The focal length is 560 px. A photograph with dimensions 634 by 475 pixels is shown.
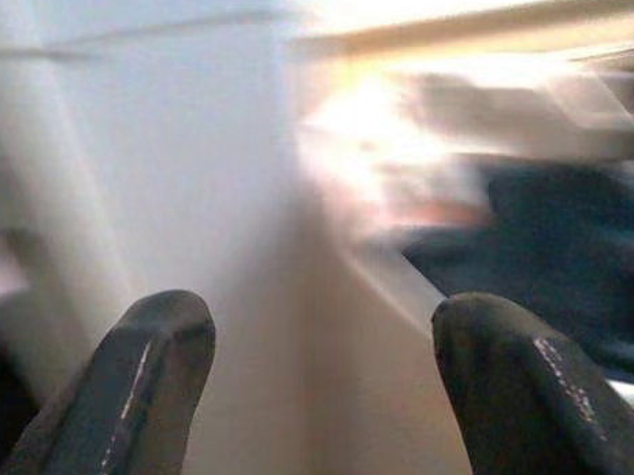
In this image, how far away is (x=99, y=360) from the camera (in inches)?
2.67

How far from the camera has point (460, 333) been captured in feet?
0.31

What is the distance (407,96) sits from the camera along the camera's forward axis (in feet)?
1.62

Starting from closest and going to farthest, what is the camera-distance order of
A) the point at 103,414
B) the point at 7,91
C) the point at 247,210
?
the point at 103,414 → the point at 7,91 → the point at 247,210

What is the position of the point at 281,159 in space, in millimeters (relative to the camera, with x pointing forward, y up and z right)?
(325, 45, -21)

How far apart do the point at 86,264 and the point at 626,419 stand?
0.958ft

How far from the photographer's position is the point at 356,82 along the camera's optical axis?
1.385 feet

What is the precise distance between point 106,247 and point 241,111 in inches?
4.20

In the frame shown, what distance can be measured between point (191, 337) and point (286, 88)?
0.23m

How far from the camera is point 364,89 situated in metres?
0.43

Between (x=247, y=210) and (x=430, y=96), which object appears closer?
(x=247, y=210)

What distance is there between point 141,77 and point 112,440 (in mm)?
245

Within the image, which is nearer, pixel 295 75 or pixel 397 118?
pixel 295 75

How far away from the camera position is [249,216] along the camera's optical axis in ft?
1.13

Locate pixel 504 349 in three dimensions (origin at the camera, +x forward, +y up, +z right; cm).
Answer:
(7.8, -1.6, 2.6)

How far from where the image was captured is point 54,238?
0.29 metres

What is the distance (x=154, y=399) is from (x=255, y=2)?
0.786ft

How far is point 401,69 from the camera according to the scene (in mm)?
468

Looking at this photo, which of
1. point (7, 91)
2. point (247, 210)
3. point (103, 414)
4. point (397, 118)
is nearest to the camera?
point (103, 414)

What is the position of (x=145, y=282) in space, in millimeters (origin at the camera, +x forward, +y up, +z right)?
(348, -29, -110)

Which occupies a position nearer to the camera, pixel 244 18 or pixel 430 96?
pixel 244 18

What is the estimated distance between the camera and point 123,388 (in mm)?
63

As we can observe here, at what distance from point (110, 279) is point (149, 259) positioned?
0.098 feet
